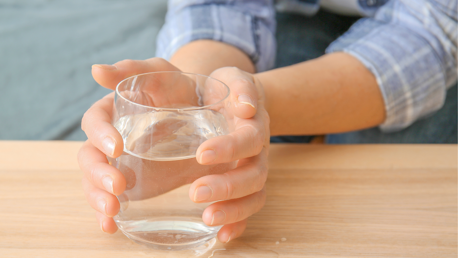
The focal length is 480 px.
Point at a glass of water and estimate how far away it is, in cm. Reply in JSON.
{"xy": [167, 154], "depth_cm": 30.3}
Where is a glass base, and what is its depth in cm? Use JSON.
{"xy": [170, 234], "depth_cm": 31.8}
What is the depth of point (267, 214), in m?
0.400
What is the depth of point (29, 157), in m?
0.475
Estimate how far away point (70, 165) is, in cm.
46.7
